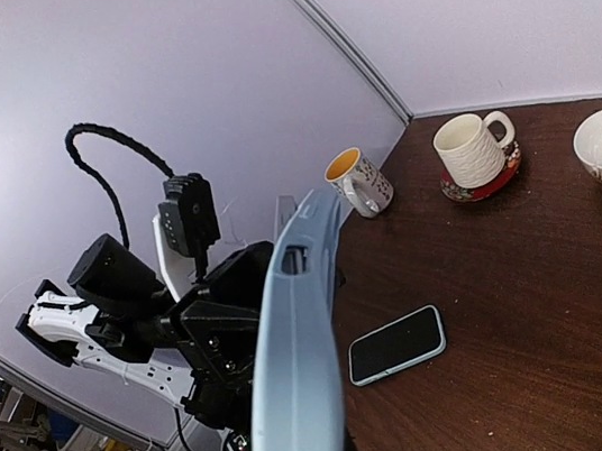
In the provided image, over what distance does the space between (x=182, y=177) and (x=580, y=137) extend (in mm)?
484

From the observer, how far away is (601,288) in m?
0.33

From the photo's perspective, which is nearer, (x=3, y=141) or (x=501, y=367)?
(x=501, y=367)

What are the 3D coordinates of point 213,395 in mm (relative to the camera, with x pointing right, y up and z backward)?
(-132, -257, -529)

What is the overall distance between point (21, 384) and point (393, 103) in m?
1.06

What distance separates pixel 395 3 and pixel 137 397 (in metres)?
0.97

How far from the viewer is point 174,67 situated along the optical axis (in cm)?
68.4

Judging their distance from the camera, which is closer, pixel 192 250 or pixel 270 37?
pixel 192 250

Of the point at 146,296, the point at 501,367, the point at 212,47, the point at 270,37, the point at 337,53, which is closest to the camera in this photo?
the point at 146,296

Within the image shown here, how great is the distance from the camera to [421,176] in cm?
72.3

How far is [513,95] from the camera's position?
65.2 centimetres

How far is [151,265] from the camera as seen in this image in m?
0.70

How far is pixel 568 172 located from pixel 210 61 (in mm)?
679

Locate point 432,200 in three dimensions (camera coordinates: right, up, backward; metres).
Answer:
(0.236, 0.046, -0.656)

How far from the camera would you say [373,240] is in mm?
712

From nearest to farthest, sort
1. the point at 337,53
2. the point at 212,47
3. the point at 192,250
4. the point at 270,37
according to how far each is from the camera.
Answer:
the point at 192,250 < the point at 212,47 < the point at 270,37 < the point at 337,53

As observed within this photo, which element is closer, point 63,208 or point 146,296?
point 146,296

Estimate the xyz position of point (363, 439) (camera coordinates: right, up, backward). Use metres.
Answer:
(0.083, -0.282, -0.445)

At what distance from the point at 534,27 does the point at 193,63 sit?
2.087 feet

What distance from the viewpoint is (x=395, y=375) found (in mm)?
479

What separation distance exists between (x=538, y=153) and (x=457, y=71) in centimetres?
27.7

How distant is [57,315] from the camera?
0.41 m

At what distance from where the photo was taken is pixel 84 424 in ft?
2.09
